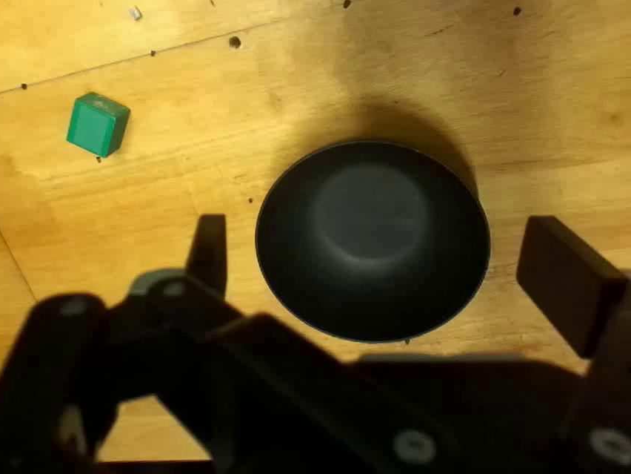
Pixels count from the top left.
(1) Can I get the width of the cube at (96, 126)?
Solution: About 4.3 centimeters.
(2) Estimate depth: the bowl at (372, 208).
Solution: About 43.5 centimeters.
